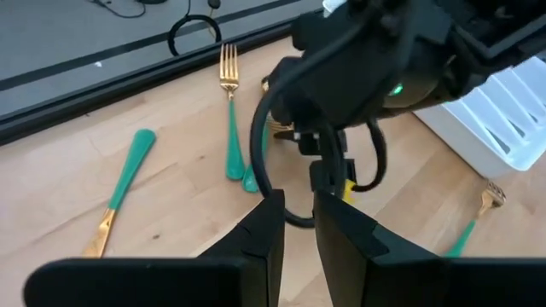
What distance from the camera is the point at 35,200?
0.26 metres

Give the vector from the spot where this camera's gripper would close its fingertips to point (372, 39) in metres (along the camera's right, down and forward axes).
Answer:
(0.041, -0.081, 0.036)

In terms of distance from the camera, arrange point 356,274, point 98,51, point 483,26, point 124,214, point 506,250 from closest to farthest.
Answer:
point 356,274, point 483,26, point 124,214, point 506,250, point 98,51

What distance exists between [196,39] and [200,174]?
1.53 m

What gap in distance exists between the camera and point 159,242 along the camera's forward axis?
0.26 metres

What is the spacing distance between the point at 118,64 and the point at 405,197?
160.4 centimetres

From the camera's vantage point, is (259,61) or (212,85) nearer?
(212,85)

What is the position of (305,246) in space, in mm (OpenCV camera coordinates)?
(32, 94, 286)

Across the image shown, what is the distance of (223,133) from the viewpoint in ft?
1.12

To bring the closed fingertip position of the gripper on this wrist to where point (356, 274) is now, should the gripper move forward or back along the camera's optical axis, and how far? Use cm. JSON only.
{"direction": "back", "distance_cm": 4.2}

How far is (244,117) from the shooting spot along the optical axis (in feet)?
1.19

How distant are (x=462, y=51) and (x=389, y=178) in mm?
219

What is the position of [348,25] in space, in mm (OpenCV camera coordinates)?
(41, -74, 154)

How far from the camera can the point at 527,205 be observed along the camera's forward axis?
0.37m

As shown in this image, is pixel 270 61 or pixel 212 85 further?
pixel 270 61

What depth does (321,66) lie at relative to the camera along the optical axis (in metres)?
0.17

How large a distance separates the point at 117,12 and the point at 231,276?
212.0 centimetres

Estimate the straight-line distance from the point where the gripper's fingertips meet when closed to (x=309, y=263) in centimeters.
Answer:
19.2

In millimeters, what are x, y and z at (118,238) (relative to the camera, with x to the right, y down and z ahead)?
(-147, 77, 257)

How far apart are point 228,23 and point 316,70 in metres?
1.87

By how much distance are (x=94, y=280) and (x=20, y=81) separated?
1.78 m

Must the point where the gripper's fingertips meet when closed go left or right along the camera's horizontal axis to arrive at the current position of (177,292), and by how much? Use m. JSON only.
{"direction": "left", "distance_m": 0.023}

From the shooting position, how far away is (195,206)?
0.942 ft

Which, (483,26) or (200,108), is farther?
(200,108)

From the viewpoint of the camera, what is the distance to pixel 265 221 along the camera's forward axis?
0.252 ft

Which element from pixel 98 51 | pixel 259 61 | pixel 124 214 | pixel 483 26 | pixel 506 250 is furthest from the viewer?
pixel 98 51

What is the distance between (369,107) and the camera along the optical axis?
0.15 metres
